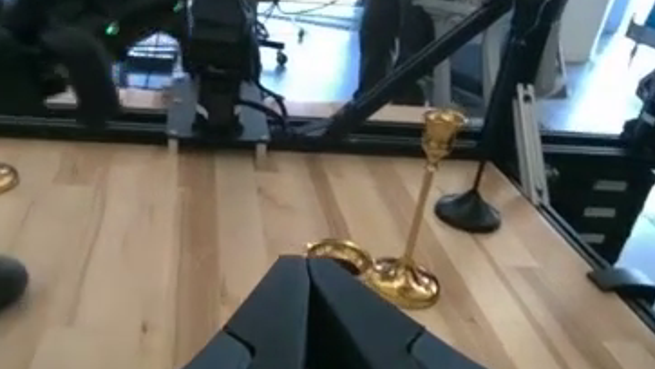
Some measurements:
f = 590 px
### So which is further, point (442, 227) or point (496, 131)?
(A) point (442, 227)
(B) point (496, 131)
(B)

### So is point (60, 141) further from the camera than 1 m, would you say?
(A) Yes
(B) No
(B)

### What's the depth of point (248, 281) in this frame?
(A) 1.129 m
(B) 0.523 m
(B)

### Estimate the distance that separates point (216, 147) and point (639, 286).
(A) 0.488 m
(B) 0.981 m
(A)

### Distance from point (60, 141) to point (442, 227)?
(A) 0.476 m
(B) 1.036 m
(A)

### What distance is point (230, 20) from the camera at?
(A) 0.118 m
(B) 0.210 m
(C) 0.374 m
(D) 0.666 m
(D)

